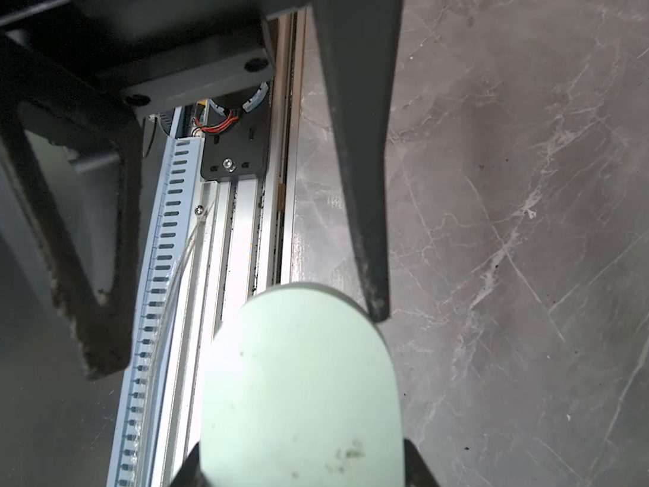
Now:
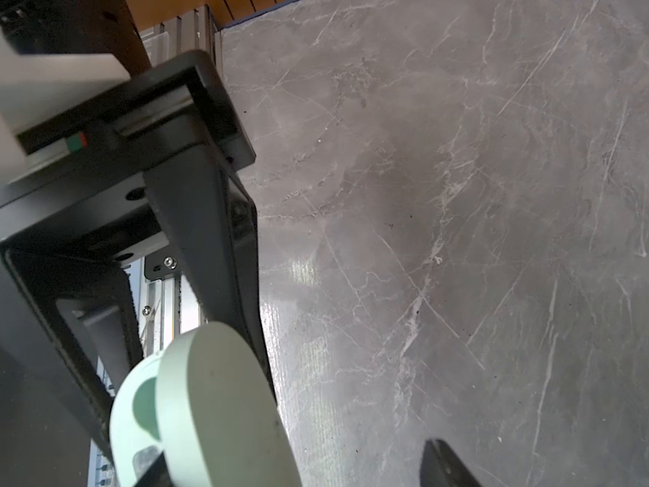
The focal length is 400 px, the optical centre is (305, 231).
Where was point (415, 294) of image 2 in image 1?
[497, 247]
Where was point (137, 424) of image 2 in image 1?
moved
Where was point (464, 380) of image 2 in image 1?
[538, 348]
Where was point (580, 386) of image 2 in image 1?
out of view
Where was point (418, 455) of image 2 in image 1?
[471, 412]
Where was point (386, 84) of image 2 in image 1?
[501, 2]
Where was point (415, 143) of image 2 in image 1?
[526, 76]
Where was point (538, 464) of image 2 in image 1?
[609, 452]
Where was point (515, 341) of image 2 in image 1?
[607, 318]
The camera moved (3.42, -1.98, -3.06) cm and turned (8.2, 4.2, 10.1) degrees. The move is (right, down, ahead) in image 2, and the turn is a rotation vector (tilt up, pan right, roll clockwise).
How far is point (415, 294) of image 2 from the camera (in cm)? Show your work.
In image 1: (497, 247)
Lens distortion: small
Without the rotation = (497, 247) rotated by (-8.2, -4.2, -10.1) degrees = (469, 272)
Shift in x = 469 − 415 = 54 px
Pixels from centre = 469 − 305 = 164 px
Depth = (focal length × move right − pixels from centre × move ahead) / shift = (400 × 3.42 − 164 × (-3.06)) / 54 = (1368 − (-501.84)) / 54 = 1869.84 / 54 = 34.6 cm
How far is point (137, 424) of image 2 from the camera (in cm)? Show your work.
In image 1: it moved, so can't triangulate
Depth ≈ 10.2 cm
